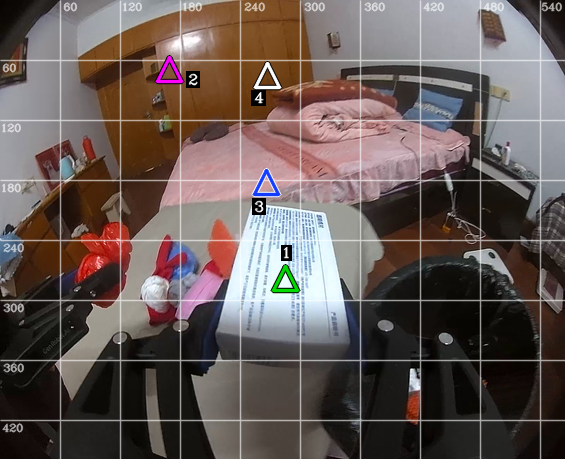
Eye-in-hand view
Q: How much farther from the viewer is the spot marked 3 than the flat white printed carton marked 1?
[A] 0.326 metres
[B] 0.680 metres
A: [B] 0.680 metres
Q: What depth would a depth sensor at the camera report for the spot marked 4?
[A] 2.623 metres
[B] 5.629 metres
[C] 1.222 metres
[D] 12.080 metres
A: [A] 2.623 metres
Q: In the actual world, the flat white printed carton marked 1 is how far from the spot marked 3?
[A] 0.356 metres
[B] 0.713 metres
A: [B] 0.713 metres
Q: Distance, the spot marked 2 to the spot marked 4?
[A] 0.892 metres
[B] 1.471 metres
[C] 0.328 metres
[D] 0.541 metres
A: [B] 1.471 metres
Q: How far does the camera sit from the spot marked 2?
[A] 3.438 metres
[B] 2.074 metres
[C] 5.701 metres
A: [B] 2.074 metres
